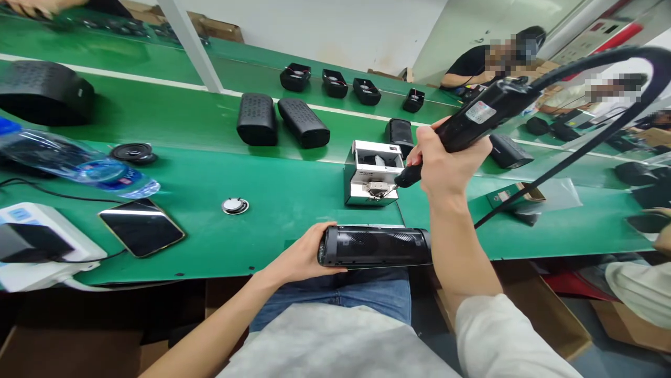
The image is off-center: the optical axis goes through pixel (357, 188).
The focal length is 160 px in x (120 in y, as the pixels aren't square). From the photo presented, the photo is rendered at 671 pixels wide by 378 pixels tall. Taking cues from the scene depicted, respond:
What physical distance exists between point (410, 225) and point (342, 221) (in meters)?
0.193

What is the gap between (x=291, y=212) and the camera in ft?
1.351

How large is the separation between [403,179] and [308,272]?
27.7 cm

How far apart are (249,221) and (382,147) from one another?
39.7cm

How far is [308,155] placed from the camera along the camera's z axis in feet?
1.924

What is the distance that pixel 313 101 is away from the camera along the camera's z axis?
0.906 m

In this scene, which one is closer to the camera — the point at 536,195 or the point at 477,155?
the point at 477,155

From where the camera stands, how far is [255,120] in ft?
1.518

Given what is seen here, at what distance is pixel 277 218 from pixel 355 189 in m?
0.209

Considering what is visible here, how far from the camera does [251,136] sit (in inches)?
18.71

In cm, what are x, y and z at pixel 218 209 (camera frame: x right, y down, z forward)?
(-32.4, 6.5, 38.4)

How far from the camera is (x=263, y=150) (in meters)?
0.530

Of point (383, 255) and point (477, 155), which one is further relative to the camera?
point (383, 255)

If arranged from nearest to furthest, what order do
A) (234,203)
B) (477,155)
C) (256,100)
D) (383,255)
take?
(477,155), (383,255), (234,203), (256,100)

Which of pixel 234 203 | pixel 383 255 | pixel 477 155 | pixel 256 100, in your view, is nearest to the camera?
pixel 477 155

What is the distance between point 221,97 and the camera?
2.107 feet

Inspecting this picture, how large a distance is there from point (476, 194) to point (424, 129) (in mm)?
588

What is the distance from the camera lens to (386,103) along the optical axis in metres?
0.935

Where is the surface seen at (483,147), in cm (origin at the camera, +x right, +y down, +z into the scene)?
(14.1, -6.1, 18.4)

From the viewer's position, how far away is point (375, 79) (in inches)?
44.13

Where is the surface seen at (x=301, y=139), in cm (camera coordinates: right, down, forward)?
(-17.3, -20.1, 50.7)

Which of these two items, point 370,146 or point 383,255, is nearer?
point 383,255

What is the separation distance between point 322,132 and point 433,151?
0.428 meters
